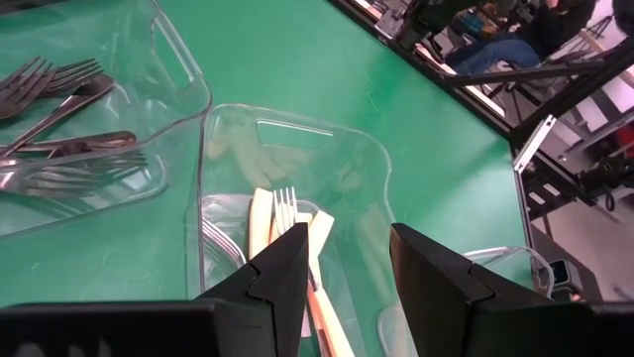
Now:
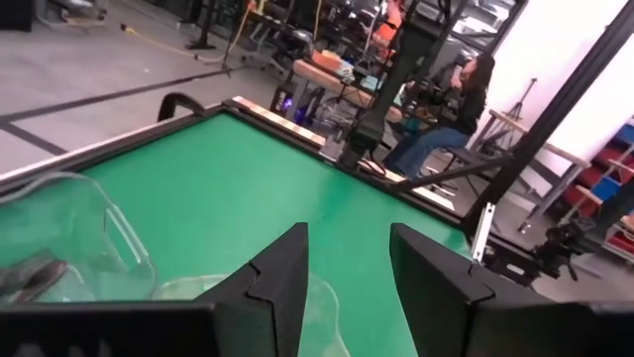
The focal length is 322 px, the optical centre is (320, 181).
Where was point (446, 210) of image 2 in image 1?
[497, 116]
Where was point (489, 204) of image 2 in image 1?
[550, 117]
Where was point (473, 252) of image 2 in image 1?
[515, 163]
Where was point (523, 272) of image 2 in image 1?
[558, 193]
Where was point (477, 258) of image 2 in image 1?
[519, 170]
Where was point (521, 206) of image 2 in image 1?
[563, 139]
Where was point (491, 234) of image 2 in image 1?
[539, 150]
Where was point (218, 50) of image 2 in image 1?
out of view
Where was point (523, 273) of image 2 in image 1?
[558, 194]
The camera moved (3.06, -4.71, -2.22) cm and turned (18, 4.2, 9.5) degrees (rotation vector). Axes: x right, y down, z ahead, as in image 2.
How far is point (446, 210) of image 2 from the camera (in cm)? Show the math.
Same point in image 1: (497, 116)
Lens distortion: small
Corrected for the turn = (497, 116) rotated by (-18, -4.2, -9.5) degrees = (459, 193)
Disparity in y = 193 − 210 = -17 px
Pixels from centre = 193 − 181 = 12 px
Depth = (focal length × move down − pixels from centre × move ahead) / disparity = (322 × (-4.71) − 12 × (-2.22)) / (-17) = (-1516.62 − (-26.64)) / (-17) = -1489.98 / (-17) = 87.6 cm
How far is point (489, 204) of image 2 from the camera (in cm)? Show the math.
Same point in image 1: (550, 117)
Lens distortion: small
Corrected for the turn = (550, 117) rotated by (-18, -4.2, -9.5) degrees = (506, 187)
Disparity in x = 506 − 489 = 17 px
Pixels from centre = 506 − 320 = 186 px
Depth = (focal length × move right − pixels from centre × move ahead) / disparity = (322 × 3.06 − 186 × (-2.22)) / 17 = (985.32 − (-412.92)) / 17 = 1398.24 / 17 = 82.2 cm
